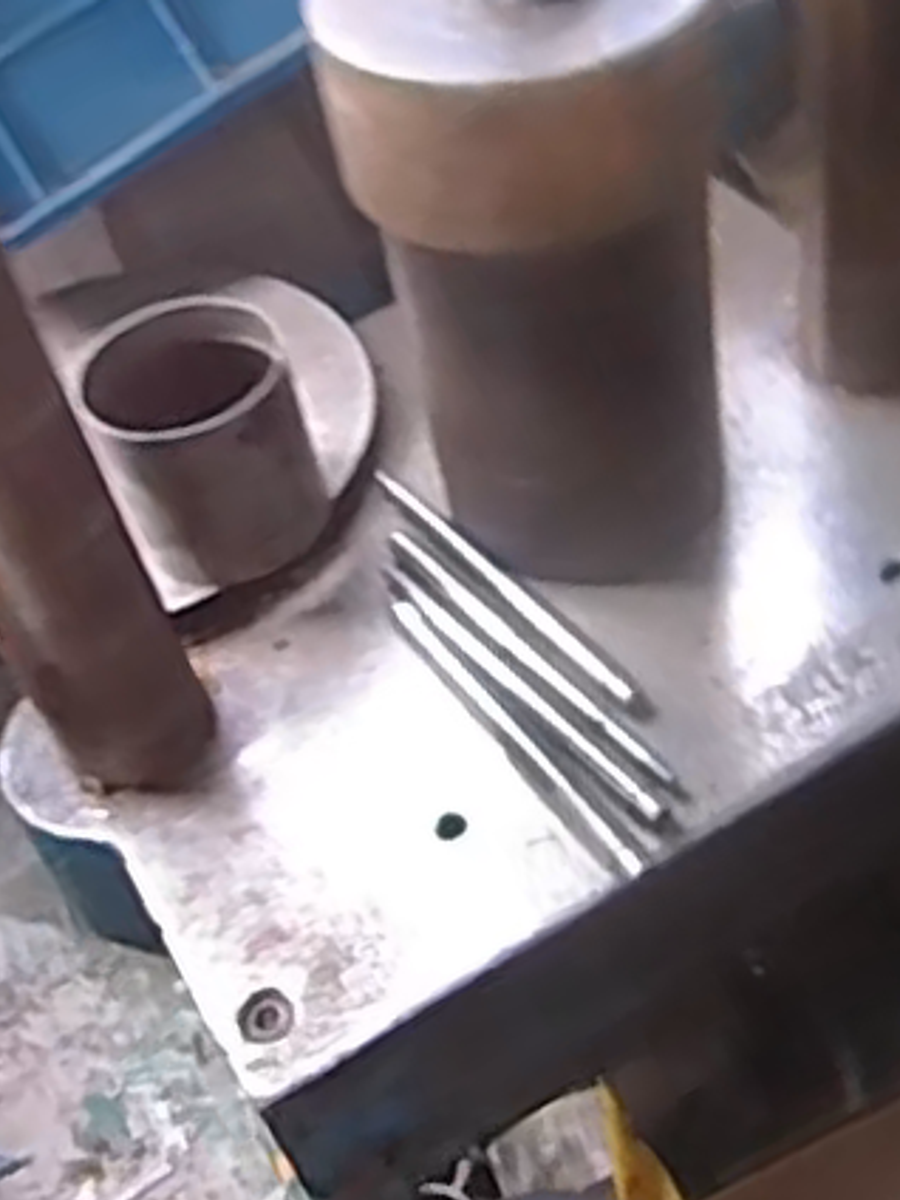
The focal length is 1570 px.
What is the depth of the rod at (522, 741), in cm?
65.4
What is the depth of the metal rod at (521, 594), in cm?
70.9
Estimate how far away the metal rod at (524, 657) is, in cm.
68.1
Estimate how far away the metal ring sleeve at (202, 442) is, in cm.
69.9
